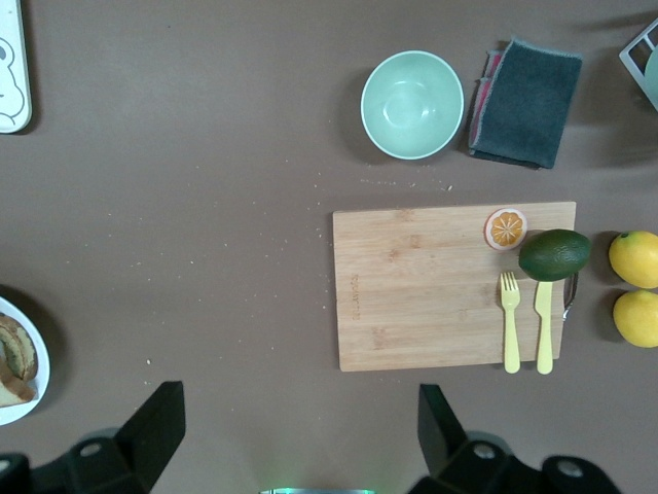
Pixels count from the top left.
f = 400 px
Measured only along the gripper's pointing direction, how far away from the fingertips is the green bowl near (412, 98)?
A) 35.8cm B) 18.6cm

A)

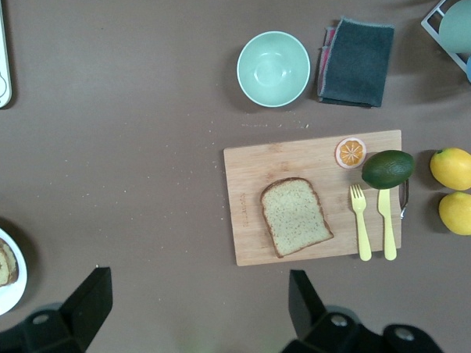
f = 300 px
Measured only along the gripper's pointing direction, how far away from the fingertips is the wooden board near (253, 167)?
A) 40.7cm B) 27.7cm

A)

